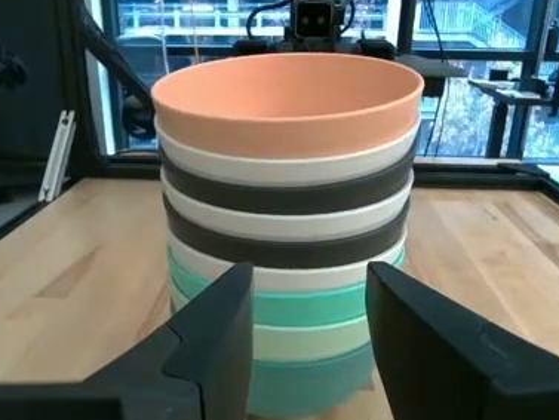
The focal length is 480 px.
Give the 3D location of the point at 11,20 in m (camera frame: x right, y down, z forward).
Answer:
(-1.551, -1.096, 2.716)

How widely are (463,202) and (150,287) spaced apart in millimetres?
463

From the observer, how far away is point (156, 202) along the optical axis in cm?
68.0

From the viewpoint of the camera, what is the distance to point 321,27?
533 millimetres

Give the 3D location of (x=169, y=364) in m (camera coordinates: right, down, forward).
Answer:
(-0.014, 0.020, 0.062)

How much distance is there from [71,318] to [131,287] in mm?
65

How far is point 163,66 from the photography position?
343.6cm

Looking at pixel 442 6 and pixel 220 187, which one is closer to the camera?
pixel 220 187

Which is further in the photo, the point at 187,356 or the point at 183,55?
the point at 183,55

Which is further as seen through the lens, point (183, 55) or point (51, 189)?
point (183, 55)

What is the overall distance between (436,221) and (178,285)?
1.452 ft

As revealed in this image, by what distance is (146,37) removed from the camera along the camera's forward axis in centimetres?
340.0

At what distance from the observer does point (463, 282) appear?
0.497m

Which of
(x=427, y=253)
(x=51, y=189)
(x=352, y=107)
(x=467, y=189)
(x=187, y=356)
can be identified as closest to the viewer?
(x=187, y=356)

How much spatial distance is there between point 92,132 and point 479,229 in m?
0.593

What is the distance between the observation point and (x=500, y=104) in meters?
2.523

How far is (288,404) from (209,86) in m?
0.203

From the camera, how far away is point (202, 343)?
68mm

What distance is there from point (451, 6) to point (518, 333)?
3.823 meters

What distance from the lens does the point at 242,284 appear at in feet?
0.305

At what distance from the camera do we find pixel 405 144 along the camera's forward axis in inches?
9.55

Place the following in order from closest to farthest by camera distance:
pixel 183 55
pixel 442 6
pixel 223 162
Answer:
pixel 223 162 < pixel 183 55 < pixel 442 6

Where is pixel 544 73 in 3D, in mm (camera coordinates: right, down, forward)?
(2072, -1067, 3777)
